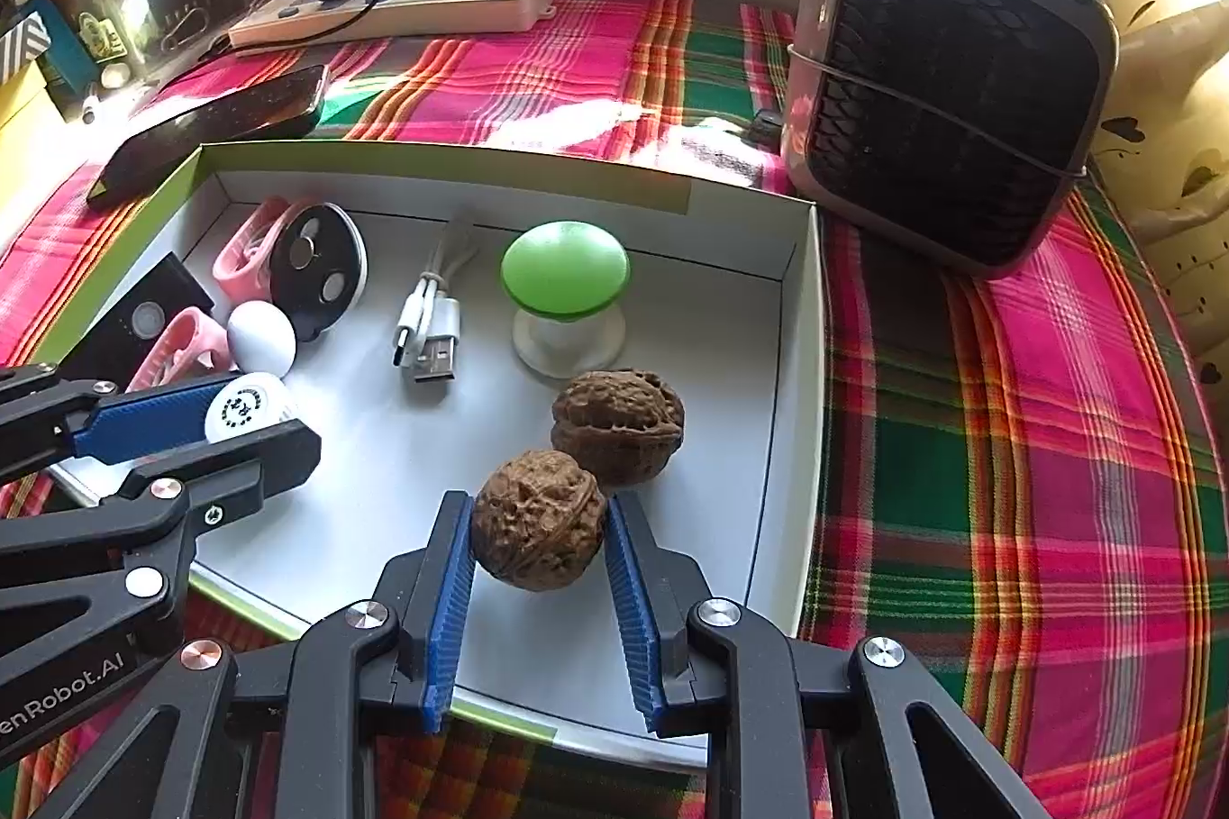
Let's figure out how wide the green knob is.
Around 3.2 centimeters.

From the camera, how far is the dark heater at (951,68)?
Around 11.6 centimeters.

